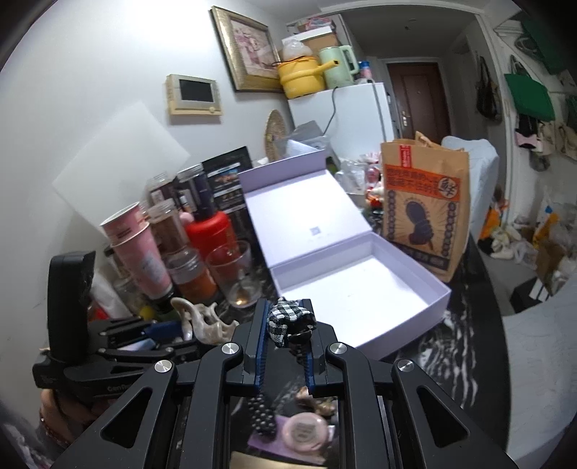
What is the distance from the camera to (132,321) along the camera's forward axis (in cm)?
19.3

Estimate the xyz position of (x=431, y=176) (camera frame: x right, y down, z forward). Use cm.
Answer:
(22.3, -10.6, 27.1)

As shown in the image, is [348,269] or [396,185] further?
[348,269]

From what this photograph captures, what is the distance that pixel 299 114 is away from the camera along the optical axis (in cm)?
101.0

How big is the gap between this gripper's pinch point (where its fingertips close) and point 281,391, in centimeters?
19.8

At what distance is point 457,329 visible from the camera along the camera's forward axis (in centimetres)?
23.9

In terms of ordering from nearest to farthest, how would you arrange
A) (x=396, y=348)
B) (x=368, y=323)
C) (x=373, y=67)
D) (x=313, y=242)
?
(x=396, y=348)
(x=368, y=323)
(x=313, y=242)
(x=373, y=67)

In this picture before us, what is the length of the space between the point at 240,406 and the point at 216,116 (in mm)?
860

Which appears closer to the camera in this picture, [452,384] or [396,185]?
[452,384]

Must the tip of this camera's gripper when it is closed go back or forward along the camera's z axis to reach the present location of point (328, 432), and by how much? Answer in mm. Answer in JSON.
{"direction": "forward", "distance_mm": 34}

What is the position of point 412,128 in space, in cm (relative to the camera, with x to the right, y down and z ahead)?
(211.3, -194.1, 284.2)

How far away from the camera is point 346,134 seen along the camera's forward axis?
97.4cm

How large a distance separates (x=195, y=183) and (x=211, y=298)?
0.800 feet

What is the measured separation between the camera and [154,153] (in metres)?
0.469

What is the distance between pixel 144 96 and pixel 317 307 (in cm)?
70.3

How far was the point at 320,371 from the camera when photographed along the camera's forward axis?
0.070 m

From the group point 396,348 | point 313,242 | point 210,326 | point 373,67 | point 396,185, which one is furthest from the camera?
point 373,67

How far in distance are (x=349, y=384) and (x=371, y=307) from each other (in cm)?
30.6

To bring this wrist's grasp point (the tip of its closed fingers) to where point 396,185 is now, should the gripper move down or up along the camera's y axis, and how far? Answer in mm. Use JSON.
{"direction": "up", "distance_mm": 139}

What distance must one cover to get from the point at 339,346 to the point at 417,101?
4037 mm

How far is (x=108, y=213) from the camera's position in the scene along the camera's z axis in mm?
362

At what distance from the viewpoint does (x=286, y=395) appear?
24.3 cm

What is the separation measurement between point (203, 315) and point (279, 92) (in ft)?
4.133

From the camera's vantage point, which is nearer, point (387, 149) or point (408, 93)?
point (387, 149)

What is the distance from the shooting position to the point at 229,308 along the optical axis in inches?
16.74

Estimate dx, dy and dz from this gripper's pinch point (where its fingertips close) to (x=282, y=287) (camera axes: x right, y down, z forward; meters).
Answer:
(-0.005, 0.044, 0.300)

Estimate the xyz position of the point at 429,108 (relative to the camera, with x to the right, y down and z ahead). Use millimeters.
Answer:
(2355, -2238, 2497)
